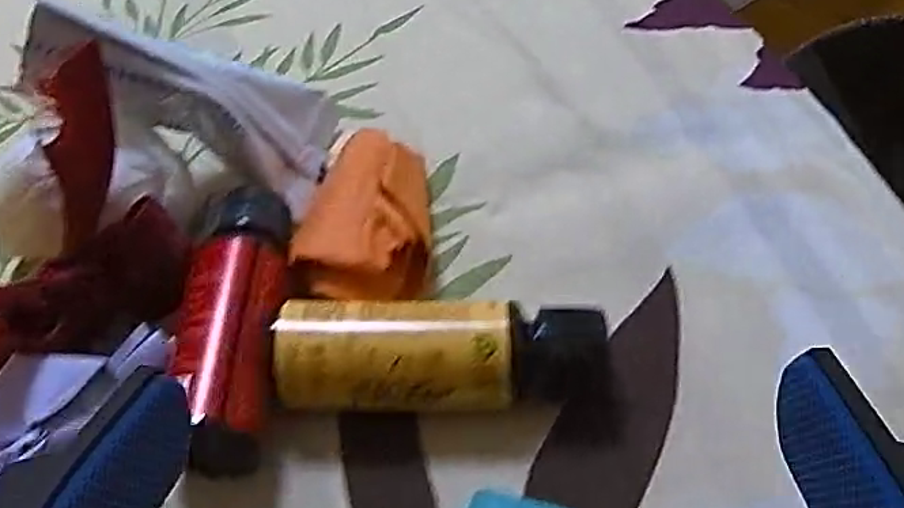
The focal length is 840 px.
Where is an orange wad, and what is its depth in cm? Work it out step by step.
Location: (369, 222)
Edge pixels: (301, 215), (431, 215)
Size in pixels = 431 - 301 = 130 px
Real size: about 3.2 cm
Distance = focal length * real size / size in pixels = 840 * 3.2 / 130 = 20.7 cm
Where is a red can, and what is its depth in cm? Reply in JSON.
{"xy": [229, 323], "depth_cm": 16.9}
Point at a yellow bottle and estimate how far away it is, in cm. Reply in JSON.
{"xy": [396, 357], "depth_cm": 16.3}
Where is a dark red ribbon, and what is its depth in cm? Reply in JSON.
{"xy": [90, 269], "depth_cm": 17.4}
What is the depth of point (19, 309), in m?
0.17
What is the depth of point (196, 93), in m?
0.20
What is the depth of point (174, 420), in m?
0.11
